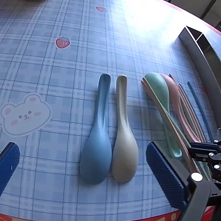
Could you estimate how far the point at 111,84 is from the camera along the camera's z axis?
244 mm

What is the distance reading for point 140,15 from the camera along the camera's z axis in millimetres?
369

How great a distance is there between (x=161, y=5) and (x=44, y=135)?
55.8cm

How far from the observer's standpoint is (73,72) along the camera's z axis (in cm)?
23.0

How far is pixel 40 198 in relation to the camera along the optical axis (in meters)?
0.15

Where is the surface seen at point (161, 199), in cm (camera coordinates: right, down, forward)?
(8.0, 12.8, 19.8)

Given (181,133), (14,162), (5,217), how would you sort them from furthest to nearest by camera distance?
(181,133) > (5,217) > (14,162)

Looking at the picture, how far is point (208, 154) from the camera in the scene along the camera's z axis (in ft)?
0.63

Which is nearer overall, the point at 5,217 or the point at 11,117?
the point at 5,217

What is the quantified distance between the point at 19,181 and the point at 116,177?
4.61 inches

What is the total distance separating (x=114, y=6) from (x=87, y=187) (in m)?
0.40

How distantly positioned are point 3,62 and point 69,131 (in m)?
0.15

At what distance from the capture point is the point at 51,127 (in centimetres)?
18.8

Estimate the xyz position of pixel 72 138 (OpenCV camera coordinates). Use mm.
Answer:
(-46, 36, 192)

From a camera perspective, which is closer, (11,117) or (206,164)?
(11,117)

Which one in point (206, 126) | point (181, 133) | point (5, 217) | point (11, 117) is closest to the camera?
point (5, 217)

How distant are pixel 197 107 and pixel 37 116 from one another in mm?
295

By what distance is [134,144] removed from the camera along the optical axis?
0.20 m

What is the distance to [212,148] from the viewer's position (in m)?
0.20

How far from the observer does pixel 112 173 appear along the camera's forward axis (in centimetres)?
18.8

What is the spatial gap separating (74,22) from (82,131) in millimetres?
219

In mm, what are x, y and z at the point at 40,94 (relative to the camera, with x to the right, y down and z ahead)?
(-94, -21, 199)

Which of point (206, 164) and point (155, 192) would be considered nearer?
point (155, 192)
